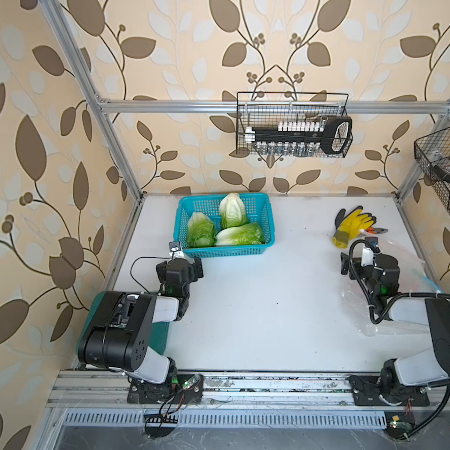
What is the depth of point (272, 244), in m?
0.96
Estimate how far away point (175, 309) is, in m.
0.67
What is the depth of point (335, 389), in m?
0.76
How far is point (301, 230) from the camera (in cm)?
110.7
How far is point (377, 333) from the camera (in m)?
0.84
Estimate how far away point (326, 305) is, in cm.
90.9
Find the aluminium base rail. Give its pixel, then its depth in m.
(275, 402), 0.747 m
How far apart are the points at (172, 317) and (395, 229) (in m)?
0.90
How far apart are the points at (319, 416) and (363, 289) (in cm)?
34.8
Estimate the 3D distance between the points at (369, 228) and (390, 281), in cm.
39.4
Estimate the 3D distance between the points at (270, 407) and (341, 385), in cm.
20.7
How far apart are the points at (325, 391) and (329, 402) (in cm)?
2.6
